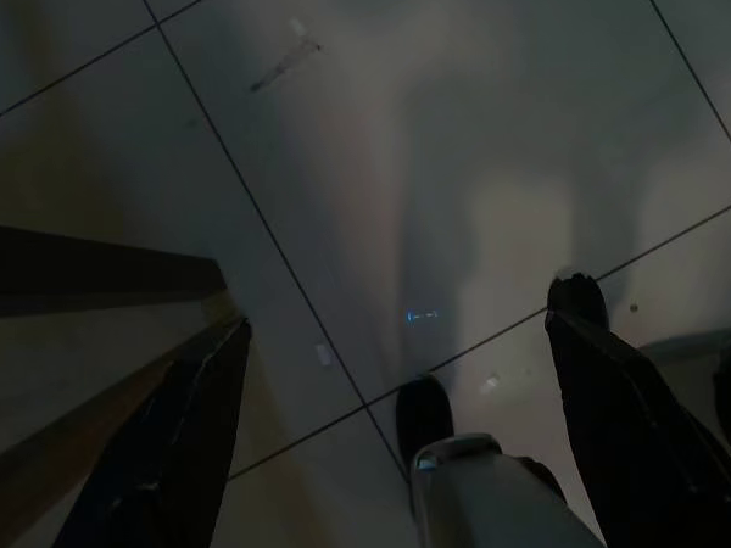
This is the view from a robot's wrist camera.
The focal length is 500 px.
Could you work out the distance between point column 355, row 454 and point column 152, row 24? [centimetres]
About 68 centimetres.
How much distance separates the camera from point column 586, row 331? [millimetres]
Approximately 99 millimetres.
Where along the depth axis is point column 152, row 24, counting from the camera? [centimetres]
It's roughly 71 centimetres from the lens.
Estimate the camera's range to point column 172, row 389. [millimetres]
Roughly 80 millimetres.
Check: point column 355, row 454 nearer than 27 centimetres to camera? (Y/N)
N
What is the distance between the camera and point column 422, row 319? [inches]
Looks like 26 inches.
